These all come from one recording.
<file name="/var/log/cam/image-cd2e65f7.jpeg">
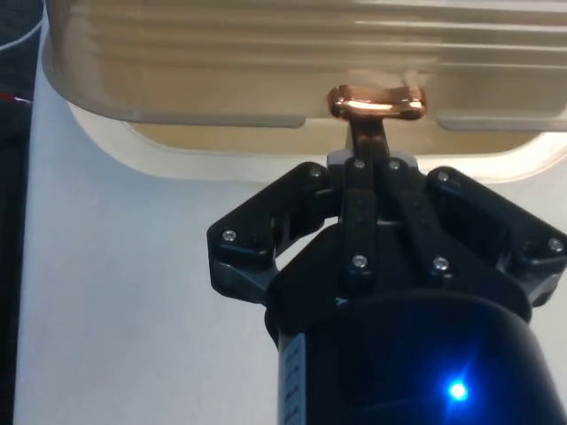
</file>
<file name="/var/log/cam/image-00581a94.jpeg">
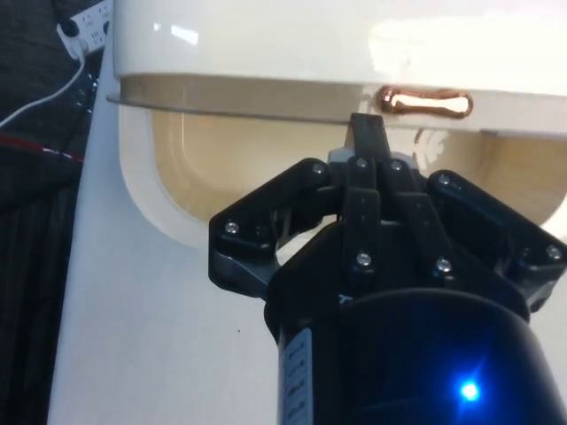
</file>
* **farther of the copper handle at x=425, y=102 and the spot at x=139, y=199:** The spot at x=139, y=199.
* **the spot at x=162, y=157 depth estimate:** 16.6 inches.
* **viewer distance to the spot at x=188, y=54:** 9.6 inches.
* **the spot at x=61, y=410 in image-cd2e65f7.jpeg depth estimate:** 22.4 inches.
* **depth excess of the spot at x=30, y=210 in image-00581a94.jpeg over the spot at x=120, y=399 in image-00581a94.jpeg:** 24.4 inches.
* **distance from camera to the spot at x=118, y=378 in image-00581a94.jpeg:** 22.5 inches.
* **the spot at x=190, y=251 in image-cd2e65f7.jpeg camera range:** 20.6 inches.
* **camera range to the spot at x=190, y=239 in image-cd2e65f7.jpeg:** 20.4 inches.
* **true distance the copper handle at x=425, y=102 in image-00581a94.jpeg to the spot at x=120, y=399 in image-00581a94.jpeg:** 18.7 inches.
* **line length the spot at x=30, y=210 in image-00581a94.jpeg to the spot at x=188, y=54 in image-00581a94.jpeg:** 42.8 inches.
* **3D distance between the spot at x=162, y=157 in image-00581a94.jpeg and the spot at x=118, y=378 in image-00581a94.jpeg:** 10.8 inches.
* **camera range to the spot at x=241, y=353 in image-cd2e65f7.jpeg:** 21.8 inches.
